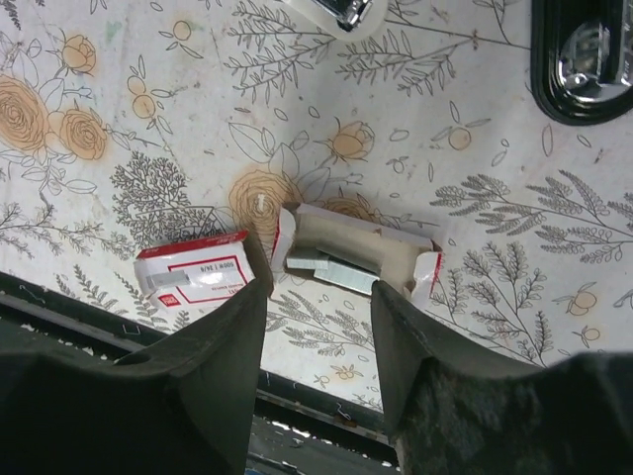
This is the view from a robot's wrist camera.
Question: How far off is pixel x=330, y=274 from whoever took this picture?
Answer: 19.6 cm

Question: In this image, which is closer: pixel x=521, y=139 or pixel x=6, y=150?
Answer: pixel x=521, y=139

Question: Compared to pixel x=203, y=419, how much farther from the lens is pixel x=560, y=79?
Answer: 7.1 cm

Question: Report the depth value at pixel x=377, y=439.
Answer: 26.1 cm

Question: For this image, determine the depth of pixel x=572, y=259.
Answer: 17.7 cm

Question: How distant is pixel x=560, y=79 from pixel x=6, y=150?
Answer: 28.1 cm

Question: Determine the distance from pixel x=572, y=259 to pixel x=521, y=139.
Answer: 6.2 cm

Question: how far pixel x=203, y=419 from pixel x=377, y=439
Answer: 22.4 cm

